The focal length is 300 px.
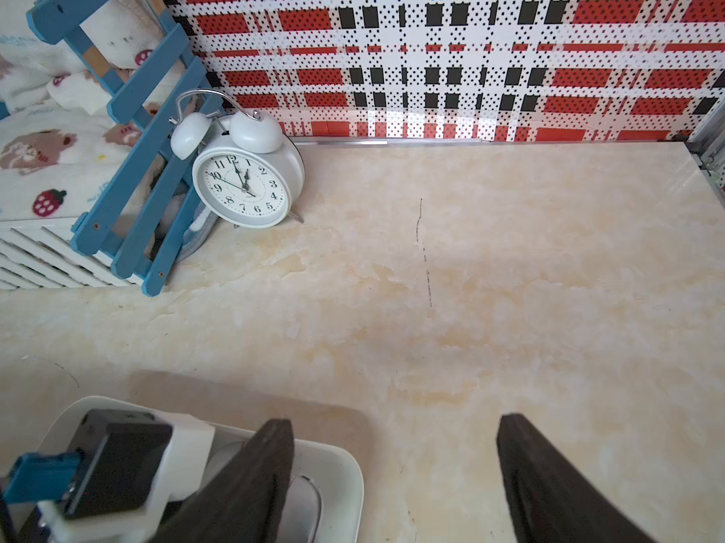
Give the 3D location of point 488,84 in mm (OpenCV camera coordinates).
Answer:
(178, -246, 411)

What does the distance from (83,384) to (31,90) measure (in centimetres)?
39.2

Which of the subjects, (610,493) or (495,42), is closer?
(610,493)

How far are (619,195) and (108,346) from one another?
626 millimetres

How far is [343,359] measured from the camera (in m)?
0.311

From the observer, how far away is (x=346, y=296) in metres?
0.346

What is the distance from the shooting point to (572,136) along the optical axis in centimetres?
43.5

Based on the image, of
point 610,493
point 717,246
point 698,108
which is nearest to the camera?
point 610,493

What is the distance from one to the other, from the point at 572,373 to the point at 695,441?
98 mm

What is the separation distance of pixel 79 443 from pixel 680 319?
45.5 cm

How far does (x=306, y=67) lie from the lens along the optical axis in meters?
0.445

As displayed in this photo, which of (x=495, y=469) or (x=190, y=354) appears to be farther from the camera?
(x=190, y=354)

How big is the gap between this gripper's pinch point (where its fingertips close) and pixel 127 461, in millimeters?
114

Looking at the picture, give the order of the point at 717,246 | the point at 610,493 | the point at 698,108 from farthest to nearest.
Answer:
1. the point at 698,108
2. the point at 717,246
3. the point at 610,493

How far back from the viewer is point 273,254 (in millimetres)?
390

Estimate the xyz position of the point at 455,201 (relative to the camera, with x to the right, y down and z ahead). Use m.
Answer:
(0.124, -0.086, 0.391)

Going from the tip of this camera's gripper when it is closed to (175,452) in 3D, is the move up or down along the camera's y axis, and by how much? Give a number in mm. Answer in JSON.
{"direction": "down", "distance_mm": 26}

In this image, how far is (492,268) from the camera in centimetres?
33.5

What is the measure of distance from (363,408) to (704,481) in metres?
0.277

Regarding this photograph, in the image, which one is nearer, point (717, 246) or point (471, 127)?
point (717, 246)

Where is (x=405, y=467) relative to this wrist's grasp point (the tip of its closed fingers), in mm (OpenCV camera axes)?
(28, 105, 162)

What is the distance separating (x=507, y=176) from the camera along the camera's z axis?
0.400 metres

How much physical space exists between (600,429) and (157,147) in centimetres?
52.4

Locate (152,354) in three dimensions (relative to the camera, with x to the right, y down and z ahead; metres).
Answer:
(-0.222, 0.082, 0.347)

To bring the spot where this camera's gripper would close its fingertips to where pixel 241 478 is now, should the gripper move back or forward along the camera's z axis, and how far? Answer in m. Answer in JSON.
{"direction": "back", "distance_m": 0.024}

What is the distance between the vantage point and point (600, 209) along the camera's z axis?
1.153 ft

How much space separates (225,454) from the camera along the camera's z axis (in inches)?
10.84
